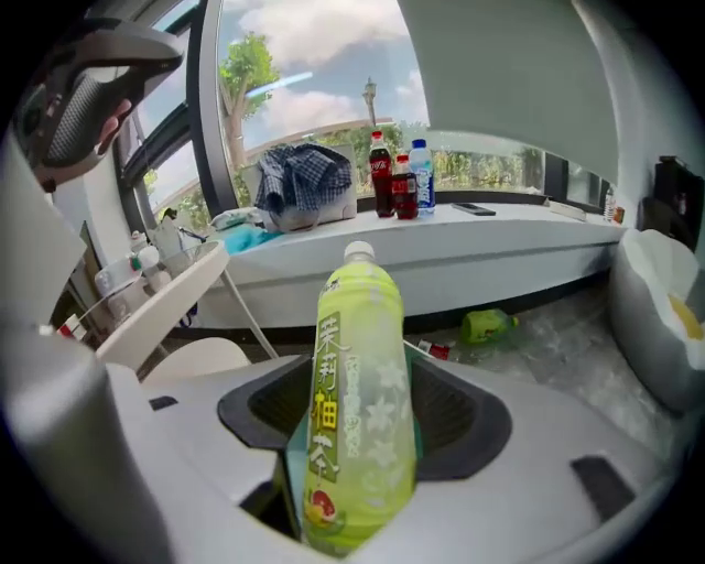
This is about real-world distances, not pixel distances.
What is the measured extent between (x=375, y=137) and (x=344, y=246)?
31.1cm

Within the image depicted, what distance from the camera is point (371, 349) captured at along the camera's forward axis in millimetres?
79

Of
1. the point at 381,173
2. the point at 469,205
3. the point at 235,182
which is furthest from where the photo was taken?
the point at 235,182

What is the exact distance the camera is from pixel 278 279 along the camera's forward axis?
414 mm

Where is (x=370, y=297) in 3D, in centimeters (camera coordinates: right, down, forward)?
(0.7, 1.1, 9.1)

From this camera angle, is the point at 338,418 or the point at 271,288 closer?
the point at 338,418

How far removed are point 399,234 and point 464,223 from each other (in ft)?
0.525

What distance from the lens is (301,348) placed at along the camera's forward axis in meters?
0.561

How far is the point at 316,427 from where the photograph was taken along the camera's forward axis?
0.218 ft

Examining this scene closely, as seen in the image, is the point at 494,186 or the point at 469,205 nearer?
the point at 469,205

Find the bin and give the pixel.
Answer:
(290,468)

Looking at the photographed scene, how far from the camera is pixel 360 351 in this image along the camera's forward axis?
0.078m

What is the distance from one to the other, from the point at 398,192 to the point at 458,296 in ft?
1.124

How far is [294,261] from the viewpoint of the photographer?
0.389 m

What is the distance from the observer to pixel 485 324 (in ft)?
1.368

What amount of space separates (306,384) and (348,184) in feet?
1.476

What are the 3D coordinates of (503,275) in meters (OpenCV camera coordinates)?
(0.449, -0.007, 0.411)

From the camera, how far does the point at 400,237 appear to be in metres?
0.358

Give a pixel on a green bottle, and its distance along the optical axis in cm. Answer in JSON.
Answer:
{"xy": [485, 325], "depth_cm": 41.6}
